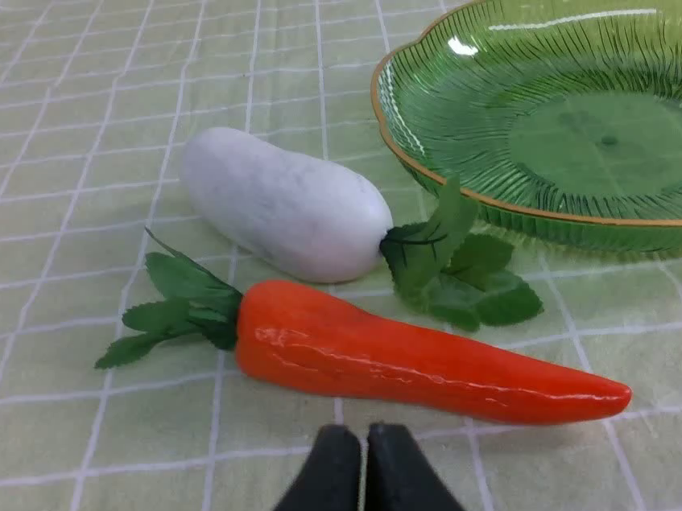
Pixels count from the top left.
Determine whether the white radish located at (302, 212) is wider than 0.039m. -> Yes.
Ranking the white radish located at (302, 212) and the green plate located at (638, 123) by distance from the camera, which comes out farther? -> The green plate.
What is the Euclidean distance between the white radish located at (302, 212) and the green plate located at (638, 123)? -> 21.5cm.
